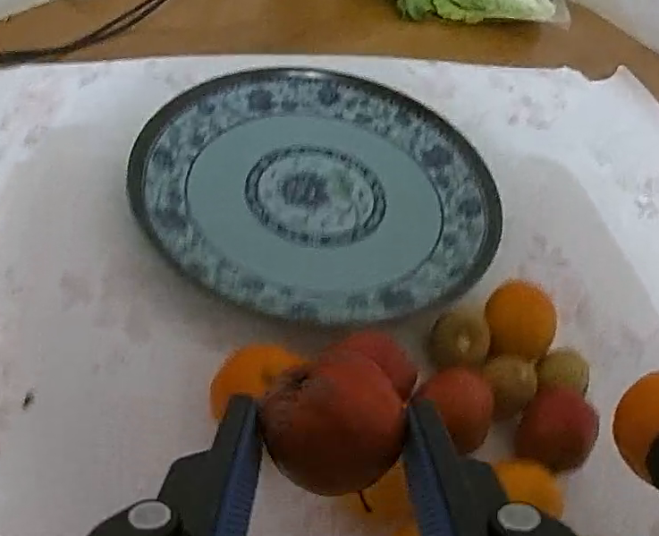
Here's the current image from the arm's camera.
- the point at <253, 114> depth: 29.0 cm
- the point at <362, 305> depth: 21.7 cm
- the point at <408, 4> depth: 43.0 cm
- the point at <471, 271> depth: 23.0 cm
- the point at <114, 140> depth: 27.3 cm
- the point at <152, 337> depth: 20.2 cm
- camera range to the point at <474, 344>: 20.3 cm
